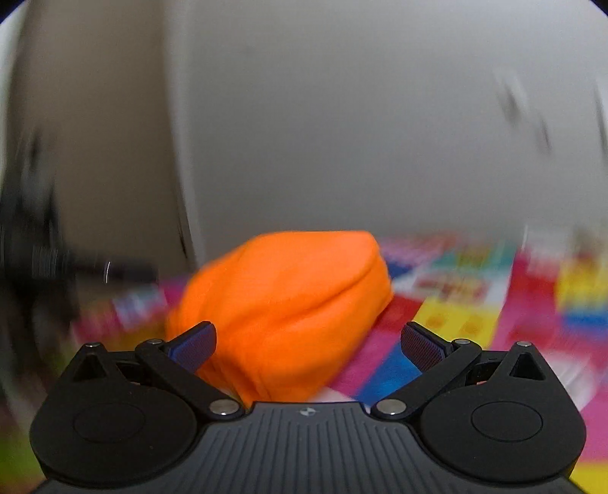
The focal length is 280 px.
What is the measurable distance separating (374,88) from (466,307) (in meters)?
0.72

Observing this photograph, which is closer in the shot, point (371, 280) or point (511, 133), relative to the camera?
point (371, 280)

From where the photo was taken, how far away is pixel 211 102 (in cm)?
110.4

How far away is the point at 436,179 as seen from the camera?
2.576 feet

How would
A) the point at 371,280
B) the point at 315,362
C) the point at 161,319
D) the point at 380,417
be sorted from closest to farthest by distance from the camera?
1. the point at 380,417
2. the point at 315,362
3. the point at 371,280
4. the point at 161,319

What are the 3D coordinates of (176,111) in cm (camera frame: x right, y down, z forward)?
(-66.2, -71.1, 117.4)

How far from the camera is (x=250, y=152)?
3.593 ft

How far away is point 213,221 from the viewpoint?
134.5cm

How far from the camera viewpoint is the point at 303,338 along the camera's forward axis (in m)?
0.23

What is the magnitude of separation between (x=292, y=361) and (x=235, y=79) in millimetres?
1173

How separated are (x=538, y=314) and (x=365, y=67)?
830mm

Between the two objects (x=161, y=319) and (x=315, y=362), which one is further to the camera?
(x=161, y=319)

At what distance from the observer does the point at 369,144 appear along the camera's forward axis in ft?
2.81

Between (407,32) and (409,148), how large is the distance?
39.2 cm

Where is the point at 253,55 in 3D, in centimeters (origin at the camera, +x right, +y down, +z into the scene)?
(-22.7, -79.9, 91.9)

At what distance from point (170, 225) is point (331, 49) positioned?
1.07 m

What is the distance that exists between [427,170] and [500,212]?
26.2 centimetres

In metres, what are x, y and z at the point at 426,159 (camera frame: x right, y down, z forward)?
(0.352, -0.293, 0.782)

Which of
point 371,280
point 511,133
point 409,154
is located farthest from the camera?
point 409,154

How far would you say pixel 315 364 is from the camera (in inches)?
9.06

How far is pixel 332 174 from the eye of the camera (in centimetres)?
96.0

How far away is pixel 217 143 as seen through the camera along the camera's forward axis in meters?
1.17

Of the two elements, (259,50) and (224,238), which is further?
(224,238)
